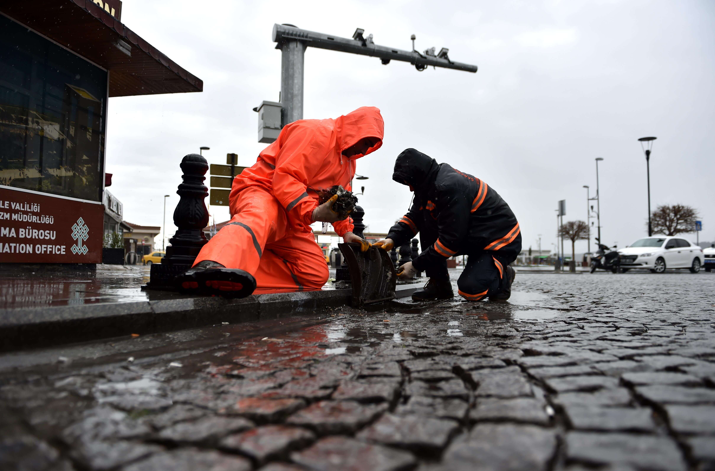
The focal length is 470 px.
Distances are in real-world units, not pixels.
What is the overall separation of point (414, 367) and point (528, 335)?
1127 mm

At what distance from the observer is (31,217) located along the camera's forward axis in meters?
6.57

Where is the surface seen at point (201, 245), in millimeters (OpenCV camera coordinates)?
(-1367, 84, 4148)

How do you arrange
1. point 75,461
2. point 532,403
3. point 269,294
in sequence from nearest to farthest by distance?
point 75,461
point 532,403
point 269,294

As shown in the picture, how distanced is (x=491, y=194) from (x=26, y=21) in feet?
21.7

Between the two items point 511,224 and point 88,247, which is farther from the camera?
point 88,247

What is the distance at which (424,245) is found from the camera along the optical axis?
6246 mm

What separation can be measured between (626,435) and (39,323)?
2.38 m

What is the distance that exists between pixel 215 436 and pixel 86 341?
1.51m

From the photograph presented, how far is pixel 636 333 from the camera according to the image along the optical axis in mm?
2924

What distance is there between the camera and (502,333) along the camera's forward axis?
2.91m

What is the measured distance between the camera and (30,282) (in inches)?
171

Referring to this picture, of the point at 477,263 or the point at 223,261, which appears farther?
the point at 477,263

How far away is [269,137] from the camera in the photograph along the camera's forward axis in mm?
8516

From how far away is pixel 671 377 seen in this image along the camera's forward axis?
176cm

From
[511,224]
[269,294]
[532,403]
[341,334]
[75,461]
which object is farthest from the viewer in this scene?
[511,224]

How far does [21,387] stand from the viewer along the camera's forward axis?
162 cm

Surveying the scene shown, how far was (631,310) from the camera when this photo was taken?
14.4ft

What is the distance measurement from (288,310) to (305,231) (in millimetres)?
966

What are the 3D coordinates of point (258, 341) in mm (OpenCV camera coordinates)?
(-557, 596, 2664)

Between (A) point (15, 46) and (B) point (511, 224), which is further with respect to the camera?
(A) point (15, 46)

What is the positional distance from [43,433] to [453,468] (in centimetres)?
106

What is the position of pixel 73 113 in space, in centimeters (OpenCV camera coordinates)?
(-455, -195, 756)
